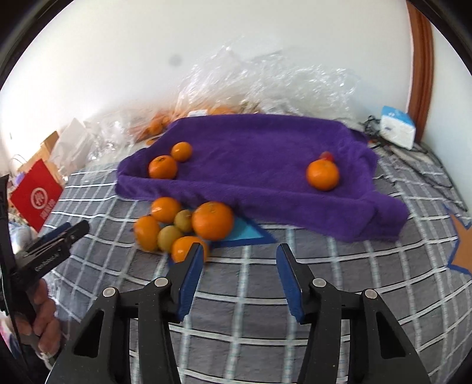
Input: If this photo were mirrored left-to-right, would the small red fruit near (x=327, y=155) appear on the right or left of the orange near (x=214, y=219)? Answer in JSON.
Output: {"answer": "left"}
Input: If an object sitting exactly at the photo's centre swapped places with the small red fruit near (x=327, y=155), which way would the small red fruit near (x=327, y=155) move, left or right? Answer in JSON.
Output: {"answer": "left"}
